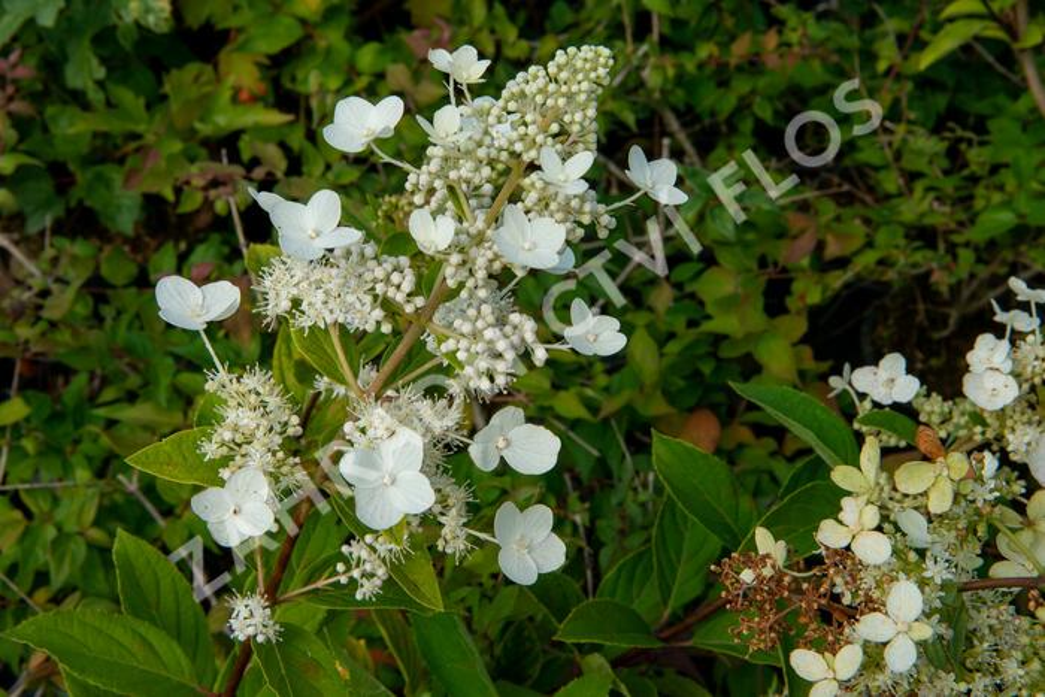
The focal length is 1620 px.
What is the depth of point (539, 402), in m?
0.740
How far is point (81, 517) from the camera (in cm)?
72.9
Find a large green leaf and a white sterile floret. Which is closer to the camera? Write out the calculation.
Large green leaf: at (161, 599), depth: about 58.5 cm
White sterile floret: at (388, 479), depth: about 46.1 cm
Compare the depths: 46.1 < 58.5
Closer to the camera: white sterile floret
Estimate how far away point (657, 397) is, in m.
0.747
